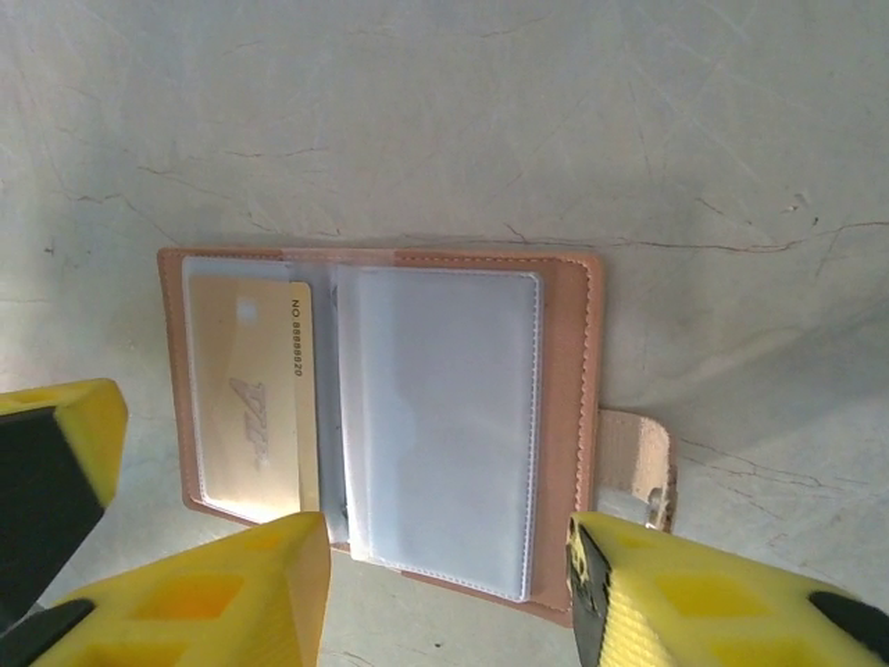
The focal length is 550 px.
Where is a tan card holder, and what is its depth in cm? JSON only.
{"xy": [495, 332], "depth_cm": 15.3}
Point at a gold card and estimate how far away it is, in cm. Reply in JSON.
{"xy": [252, 343], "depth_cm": 18.8}
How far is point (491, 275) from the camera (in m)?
0.151
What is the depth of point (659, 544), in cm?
7.6
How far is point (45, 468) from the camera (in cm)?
14.1
